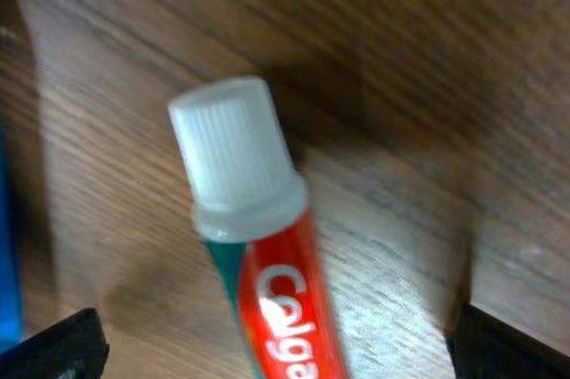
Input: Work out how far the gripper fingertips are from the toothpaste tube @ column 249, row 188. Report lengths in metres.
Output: 0.051 m
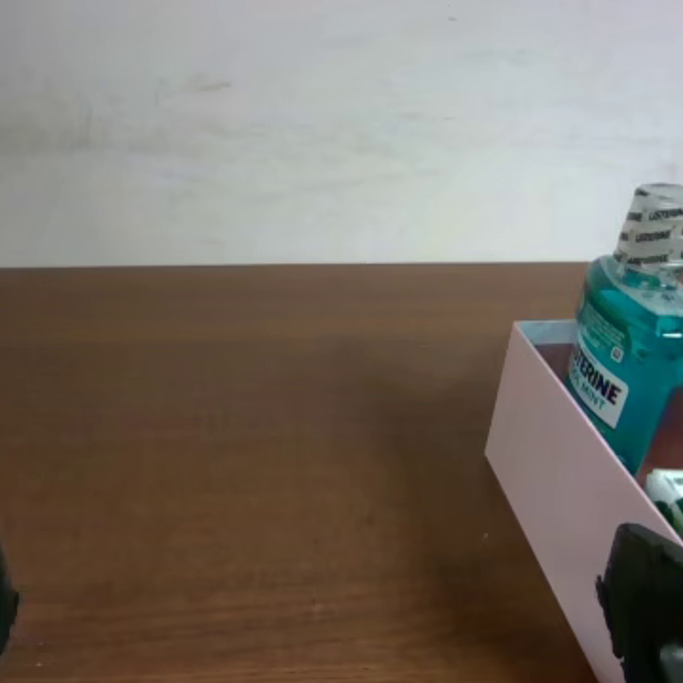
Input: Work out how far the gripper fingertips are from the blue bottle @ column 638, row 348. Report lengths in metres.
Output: 0.220 m
